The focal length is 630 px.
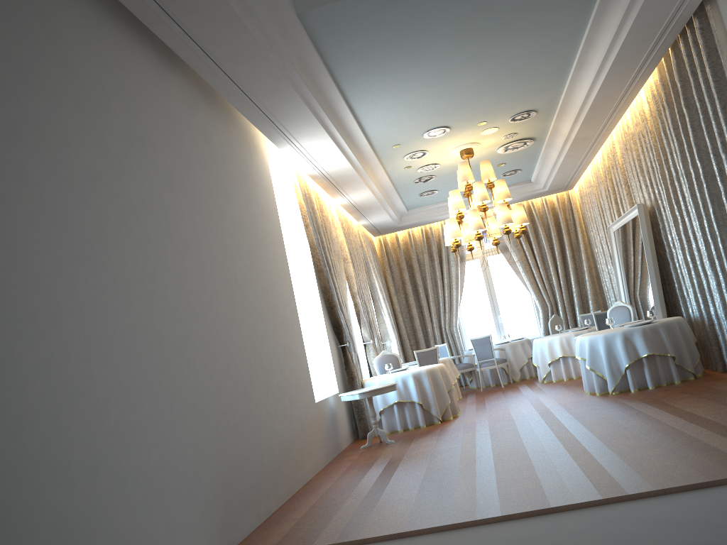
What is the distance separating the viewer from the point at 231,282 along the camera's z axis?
6.02 m

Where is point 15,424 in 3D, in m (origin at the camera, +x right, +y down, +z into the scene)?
(-1.61, 0.70, 2.91)

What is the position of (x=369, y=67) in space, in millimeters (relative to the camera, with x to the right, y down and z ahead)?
(67, -2282, 6992)

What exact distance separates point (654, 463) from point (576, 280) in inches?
421

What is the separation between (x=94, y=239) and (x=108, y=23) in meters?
1.90

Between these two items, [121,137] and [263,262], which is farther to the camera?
[263,262]

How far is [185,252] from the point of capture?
5166mm

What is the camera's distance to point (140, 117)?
16.2 ft

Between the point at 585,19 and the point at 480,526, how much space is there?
18.1 feet

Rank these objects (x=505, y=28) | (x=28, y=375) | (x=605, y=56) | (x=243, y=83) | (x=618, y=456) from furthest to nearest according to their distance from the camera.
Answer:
1. (x=605, y=56)
2. (x=505, y=28)
3. (x=243, y=83)
4. (x=618, y=456)
5. (x=28, y=375)

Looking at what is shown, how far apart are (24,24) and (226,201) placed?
2869 mm

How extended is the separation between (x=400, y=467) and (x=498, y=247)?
31.9 feet

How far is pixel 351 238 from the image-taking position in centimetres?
1256

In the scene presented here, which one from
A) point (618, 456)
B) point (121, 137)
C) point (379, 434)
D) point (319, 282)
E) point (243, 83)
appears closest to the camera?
point (121, 137)

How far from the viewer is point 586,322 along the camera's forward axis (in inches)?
477

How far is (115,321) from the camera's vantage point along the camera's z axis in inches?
154

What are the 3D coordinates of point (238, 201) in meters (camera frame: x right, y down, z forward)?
(-1.35, -0.77, 6.78)

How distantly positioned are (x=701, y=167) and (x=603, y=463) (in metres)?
4.40

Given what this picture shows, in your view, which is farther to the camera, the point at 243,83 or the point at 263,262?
the point at 263,262

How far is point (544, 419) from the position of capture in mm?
7775

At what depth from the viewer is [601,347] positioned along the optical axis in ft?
28.7

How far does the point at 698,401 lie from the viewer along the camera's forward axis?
6.78 meters
